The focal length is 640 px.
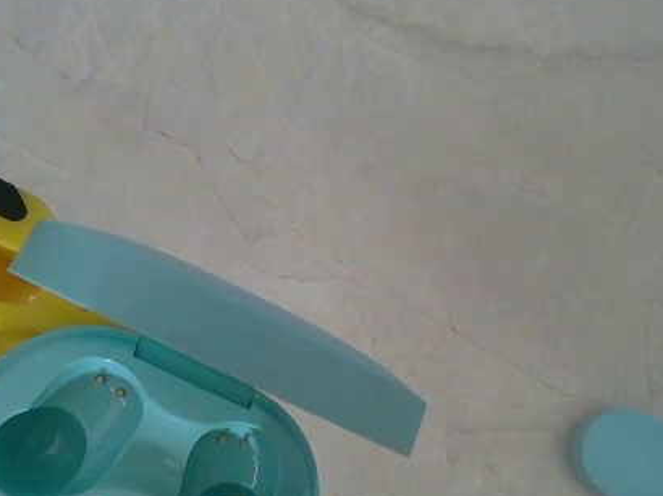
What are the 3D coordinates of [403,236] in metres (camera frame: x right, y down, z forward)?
(0.036, -0.005, 0.328)

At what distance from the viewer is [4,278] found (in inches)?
3.99

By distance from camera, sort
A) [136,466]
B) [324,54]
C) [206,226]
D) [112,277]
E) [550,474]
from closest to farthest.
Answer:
[112,277]
[136,466]
[550,474]
[206,226]
[324,54]

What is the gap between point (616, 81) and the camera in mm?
344

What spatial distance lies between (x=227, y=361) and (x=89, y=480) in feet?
0.14

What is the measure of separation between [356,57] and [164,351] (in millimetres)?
287

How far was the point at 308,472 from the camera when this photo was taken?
10.5cm

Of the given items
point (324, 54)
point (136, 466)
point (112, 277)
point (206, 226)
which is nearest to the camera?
point (112, 277)

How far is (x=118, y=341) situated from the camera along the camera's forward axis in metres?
0.10

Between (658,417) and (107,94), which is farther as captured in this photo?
(107,94)

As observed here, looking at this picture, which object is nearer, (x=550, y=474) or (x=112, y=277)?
(x=112, y=277)

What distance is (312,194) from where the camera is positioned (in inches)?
13.28

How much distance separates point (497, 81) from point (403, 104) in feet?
0.16

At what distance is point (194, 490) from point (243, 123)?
0.28 metres

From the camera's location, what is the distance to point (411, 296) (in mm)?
319

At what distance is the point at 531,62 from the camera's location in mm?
350

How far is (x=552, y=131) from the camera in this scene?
0.34 m

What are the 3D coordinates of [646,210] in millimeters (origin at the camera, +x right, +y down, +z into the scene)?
(153, -18, 324)

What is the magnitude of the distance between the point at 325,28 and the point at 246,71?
1.97 inches

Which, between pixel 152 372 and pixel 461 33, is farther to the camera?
pixel 461 33

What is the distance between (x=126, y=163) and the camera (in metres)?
0.35

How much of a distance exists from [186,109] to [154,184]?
0.05 metres

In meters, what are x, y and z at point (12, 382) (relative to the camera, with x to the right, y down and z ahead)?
(-0.049, 0.020, 0.092)
